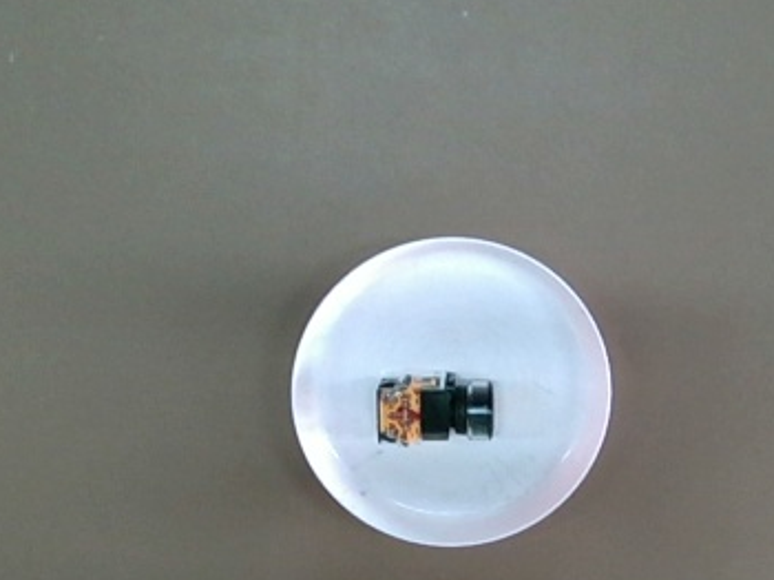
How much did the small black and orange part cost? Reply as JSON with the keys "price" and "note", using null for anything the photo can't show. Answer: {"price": null, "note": "The photo can't tell what it cost."}
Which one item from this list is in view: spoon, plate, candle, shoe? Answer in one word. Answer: Plate
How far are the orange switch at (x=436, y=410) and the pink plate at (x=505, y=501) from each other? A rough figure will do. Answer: approx 0.08 metres
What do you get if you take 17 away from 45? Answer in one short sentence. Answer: Taking 17 away from 45 leaves 28.
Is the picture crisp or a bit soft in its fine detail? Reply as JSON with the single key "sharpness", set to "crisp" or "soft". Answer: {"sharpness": "soft"}
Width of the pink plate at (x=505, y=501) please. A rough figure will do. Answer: Approximately 0.18 metres.
